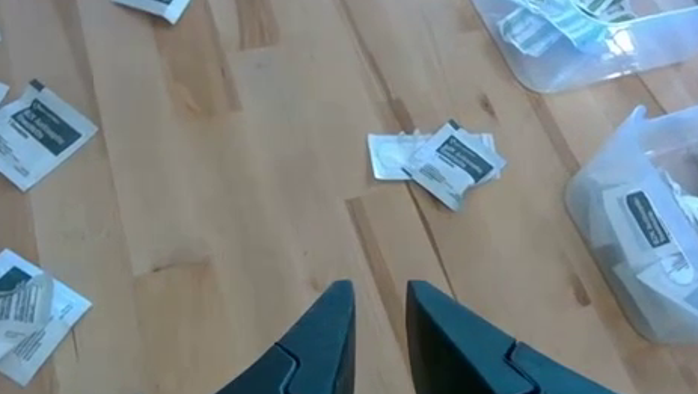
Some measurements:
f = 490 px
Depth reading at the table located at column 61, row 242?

approximately 27.1 cm

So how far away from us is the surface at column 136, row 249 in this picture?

approximately 27.7 cm

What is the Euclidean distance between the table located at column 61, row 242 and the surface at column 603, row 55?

approximately 37.8 cm

